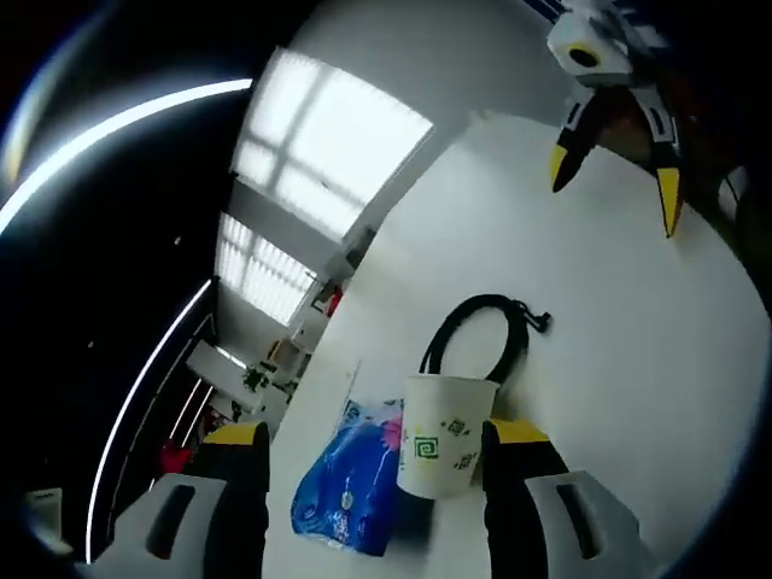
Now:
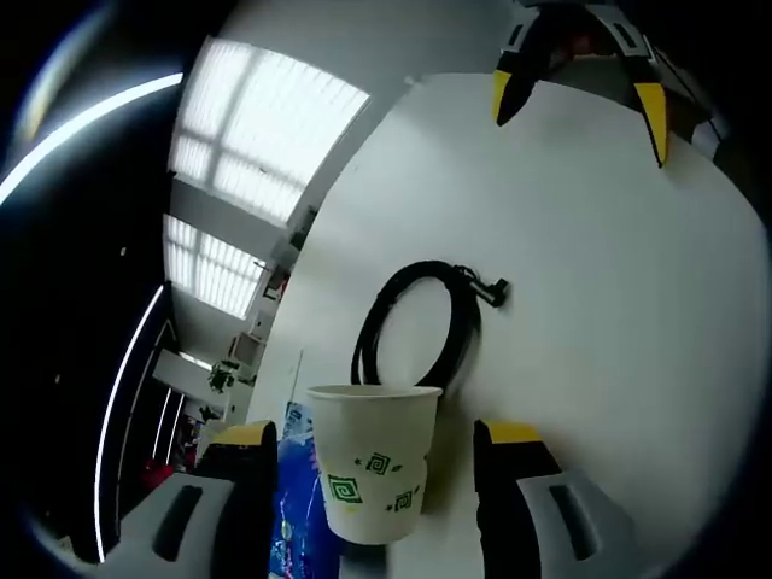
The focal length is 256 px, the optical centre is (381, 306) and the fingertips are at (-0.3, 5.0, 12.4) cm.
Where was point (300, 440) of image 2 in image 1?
[376, 423]
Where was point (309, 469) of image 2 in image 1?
[379, 446]
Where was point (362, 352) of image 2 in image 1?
[428, 362]
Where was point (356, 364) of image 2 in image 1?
[423, 369]
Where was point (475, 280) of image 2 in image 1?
[527, 311]
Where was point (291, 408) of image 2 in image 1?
[350, 406]
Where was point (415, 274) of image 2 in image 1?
[480, 303]
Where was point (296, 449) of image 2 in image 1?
[371, 430]
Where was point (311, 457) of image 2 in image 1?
[383, 437]
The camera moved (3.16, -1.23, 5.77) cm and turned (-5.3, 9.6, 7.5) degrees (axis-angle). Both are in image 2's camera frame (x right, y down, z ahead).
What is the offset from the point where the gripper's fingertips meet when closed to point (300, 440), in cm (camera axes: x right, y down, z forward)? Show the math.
In image 1: (376, 423)
Lens distortion: too large to triangulate
Depth by eye ≈ 18.0 cm
Right of the camera ≈ -6.5 cm
Down from the camera ≈ 10.9 cm
From the fingertips = (right, down, depth) − fingertips = (-6.5, 10.9, 18.0) − (-0.3, 5.0, 12.4) = (-6.2, 5.9, 5.6) cm
Between the fingers? no
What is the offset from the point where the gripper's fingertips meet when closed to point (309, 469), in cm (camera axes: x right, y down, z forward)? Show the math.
In image 1: (379, 446)
Lens distortion: too large to triangulate
Depth by eye ≈ 16.0 cm
Right of the camera ≈ -5.5 cm
Down from the camera ≈ 12.4 cm
From the fingertips = (right, down, depth) − fingertips = (-5.5, 12.4, 16.0) − (-0.3, 5.0, 12.4) = (-5.2, 7.4, 3.6) cm
Between the fingers? no
